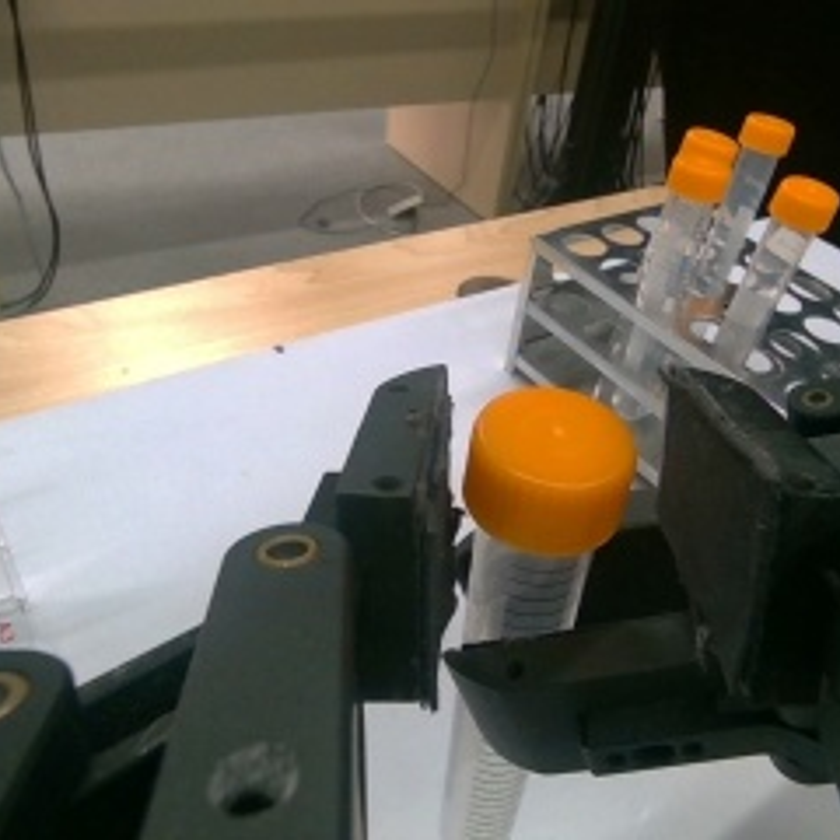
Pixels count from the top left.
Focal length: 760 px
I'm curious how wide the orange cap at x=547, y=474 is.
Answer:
2.0 cm wide.
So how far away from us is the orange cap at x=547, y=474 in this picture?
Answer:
Close to 9.3 cm.
